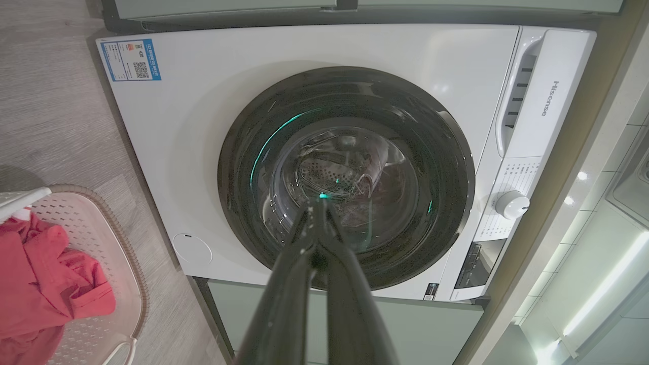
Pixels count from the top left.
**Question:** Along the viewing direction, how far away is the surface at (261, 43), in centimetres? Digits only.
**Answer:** 39.8

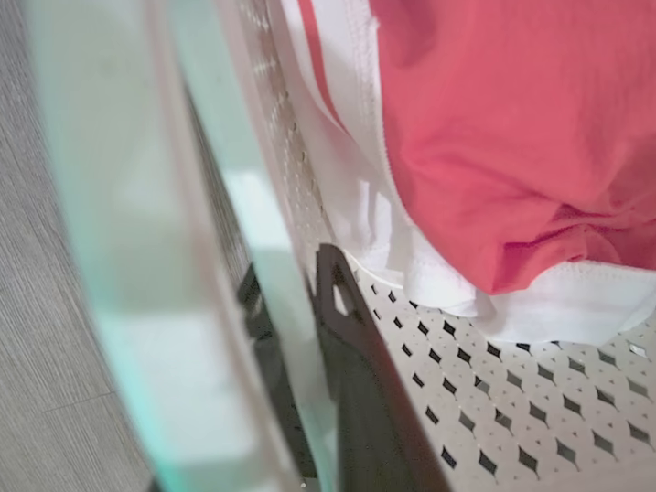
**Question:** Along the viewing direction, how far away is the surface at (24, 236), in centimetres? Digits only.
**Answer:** 37.3

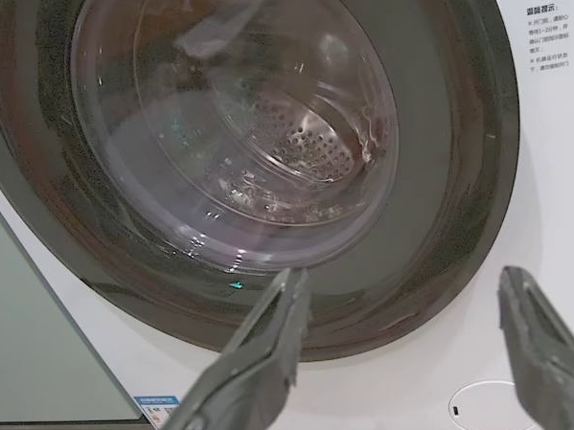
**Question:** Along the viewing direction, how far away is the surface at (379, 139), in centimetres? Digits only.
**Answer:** 41.5

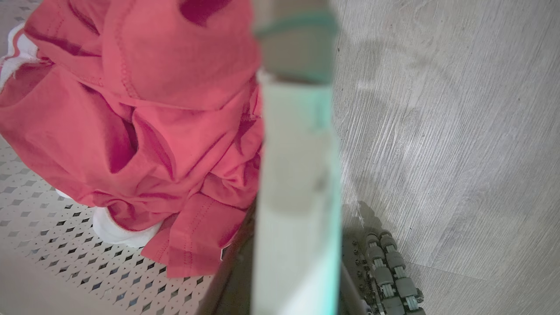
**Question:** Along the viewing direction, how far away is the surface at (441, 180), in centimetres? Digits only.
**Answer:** 33.3

